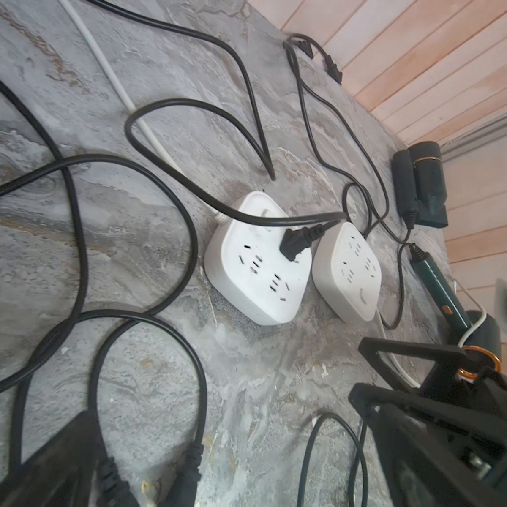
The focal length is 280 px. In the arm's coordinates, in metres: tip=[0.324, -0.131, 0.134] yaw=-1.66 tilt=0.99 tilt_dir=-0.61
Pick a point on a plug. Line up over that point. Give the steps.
Plug: pixel (186, 474)
Spot straight below the gripper: (126, 395)
Offset right in the image ≈ 0.040 m
Offset up in the image ≈ -0.045 m
Image right, in the arm's axes = (cos(yaw), sin(yaw)) = (cos(-1.66), sin(-1.66)) = (-0.089, -0.996)
Image up, in the arm's axes = (-sin(yaw), cos(yaw)) = (0.996, -0.089)
Move = offset right · image right + offset up · image up = 0.040 · (-0.089, -0.996) + (-0.045) · (0.996, -0.089) = (-0.048, -0.036) m
Goal = tip + move = (0.324, -0.131) + (-0.048, -0.036) = (0.276, -0.167) m
Distance to move = √((-0.048)² + (-0.036)²) = 0.060 m
Lined up to begin with (within 0.02 m)? 0.060 ≥ 0.02, so no
